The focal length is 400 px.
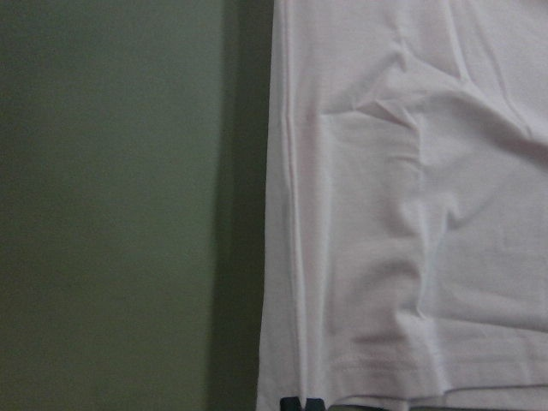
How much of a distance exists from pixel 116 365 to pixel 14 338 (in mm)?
47

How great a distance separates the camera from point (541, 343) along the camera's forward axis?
0.249 meters

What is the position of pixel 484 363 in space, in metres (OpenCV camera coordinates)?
(0.129, 0.096, 0.244)

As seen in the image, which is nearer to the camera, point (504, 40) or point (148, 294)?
point (148, 294)

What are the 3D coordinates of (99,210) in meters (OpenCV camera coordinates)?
(-0.082, 0.001, 0.187)

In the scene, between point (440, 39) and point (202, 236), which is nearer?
point (202, 236)

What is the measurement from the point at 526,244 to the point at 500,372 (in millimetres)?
81

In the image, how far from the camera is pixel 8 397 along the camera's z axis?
0.175 metres

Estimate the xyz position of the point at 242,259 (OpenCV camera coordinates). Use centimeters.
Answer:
(-1.6, 2.6, 20.1)

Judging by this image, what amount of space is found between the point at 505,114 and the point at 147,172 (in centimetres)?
22.0

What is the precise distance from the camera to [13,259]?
7.08 inches

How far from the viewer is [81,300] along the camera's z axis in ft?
0.602

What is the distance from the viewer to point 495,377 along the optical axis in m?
0.243

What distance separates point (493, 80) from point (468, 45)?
27mm

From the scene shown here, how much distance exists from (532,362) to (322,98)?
0.685ft

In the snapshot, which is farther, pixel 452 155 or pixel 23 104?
pixel 452 155

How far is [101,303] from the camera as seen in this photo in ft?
0.607

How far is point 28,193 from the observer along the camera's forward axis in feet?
0.598

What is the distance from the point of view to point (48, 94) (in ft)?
0.611

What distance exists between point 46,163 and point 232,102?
0.093 meters

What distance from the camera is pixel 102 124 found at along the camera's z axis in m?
0.191
